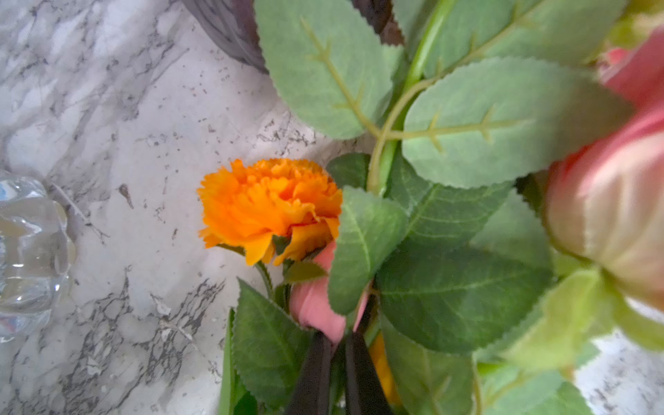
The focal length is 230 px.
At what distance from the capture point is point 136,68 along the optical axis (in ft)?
0.429

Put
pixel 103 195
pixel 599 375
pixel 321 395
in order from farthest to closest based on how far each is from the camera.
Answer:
pixel 103 195 → pixel 599 375 → pixel 321 395

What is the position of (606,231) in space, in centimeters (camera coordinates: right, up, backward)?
(7.1, -0.5, -6.0)

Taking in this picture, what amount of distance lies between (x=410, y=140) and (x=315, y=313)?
0.211 ft

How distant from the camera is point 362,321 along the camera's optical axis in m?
0.092

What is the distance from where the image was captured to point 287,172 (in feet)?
0.309

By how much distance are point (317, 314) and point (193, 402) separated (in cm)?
10.5

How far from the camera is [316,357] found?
72mm

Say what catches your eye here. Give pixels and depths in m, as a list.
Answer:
- pink tulip bud (316, 309): 0.082 m
- marigold (269, 212): 0.086 m

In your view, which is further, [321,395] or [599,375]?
[599,375]

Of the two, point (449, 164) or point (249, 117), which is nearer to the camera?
point (449, 164)

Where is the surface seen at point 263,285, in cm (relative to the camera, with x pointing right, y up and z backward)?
(-3.8, -3.7, -12.3)

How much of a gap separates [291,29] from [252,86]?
0.063 m

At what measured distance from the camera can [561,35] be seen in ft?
0.218

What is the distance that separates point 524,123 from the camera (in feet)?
0.223

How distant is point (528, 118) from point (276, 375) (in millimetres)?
108

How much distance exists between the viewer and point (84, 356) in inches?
5.19

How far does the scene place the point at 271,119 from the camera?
0.124 metres
